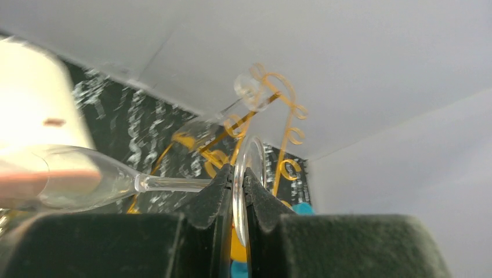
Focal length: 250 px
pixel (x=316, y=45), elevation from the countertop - 38.4 cm
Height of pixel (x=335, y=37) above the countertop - 42.6 cm
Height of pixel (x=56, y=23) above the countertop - 7.4 cm
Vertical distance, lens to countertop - 56.1 cm
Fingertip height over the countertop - 45.6 cm
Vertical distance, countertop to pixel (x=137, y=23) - 17.6 cm
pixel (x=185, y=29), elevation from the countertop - 22.6 cm
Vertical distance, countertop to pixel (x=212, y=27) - 26.6 cm
